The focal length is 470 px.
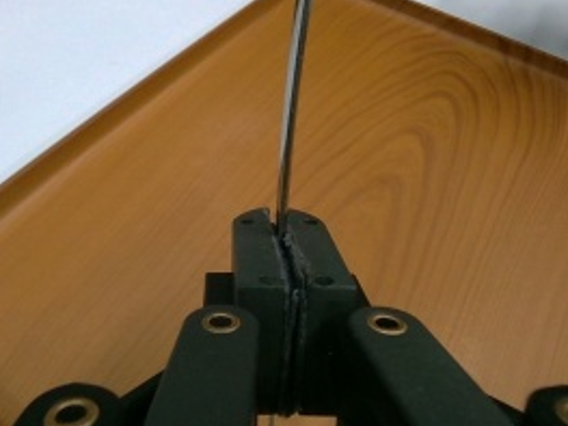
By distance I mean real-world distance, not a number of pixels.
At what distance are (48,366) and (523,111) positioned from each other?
31.3 cm

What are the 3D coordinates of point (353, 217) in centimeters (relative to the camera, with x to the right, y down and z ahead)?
(3.4, 0.2, 23.9)

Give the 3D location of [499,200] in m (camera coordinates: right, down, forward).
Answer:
(0.115, -0.007, 0.266)

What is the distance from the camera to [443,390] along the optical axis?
0.196 feet

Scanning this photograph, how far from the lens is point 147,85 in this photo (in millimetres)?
265

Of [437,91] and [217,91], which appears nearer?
[217,91]

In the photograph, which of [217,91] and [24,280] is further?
[217,91]

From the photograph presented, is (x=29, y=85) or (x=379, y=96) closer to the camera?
(x=29, y=85)

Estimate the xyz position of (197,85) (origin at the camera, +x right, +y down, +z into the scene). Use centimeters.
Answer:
(-5.3, -7.8, 28.3)

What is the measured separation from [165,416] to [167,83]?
252mm

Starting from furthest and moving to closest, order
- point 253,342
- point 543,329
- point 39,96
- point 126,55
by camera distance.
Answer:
point 126,55 > point 39,96 > point 543,329 > point 253,342

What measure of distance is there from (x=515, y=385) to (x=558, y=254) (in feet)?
0.271

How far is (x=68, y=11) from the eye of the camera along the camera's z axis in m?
0.315

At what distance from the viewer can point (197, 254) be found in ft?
0.689

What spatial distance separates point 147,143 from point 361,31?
193mm

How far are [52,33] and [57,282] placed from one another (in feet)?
0.634

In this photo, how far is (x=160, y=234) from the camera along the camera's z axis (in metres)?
0.213

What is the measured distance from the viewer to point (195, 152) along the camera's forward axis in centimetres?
24.9

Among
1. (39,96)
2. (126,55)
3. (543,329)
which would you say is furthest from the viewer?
(126,55)

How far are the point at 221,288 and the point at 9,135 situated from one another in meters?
0.208

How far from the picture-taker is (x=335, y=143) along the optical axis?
0.891 ft

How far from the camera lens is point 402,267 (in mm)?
226

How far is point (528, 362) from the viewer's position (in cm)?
20.8
